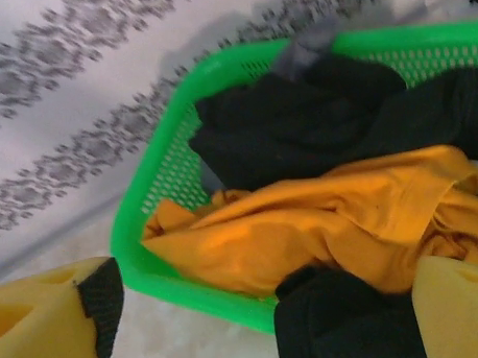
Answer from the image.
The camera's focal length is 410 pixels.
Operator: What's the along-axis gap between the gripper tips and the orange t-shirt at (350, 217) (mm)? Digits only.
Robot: 156
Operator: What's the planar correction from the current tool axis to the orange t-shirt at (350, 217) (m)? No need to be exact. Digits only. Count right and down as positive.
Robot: (0.06, 0.11)
